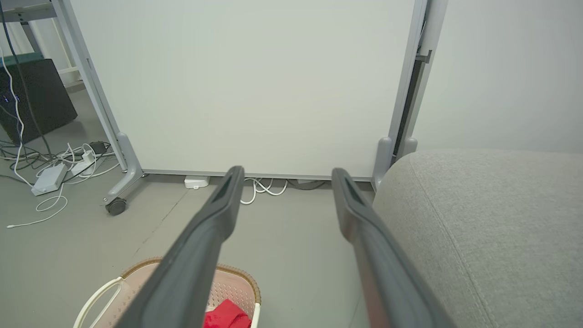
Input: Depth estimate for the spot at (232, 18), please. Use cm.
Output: 58.9cm.
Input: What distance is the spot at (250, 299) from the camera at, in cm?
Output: 42.8cm.
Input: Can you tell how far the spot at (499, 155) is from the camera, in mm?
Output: 391mm.
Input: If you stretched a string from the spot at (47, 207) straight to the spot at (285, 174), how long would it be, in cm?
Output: 96.7cm.
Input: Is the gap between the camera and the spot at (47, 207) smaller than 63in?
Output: Yep.
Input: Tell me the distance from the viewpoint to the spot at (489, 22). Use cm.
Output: 52.3cm.
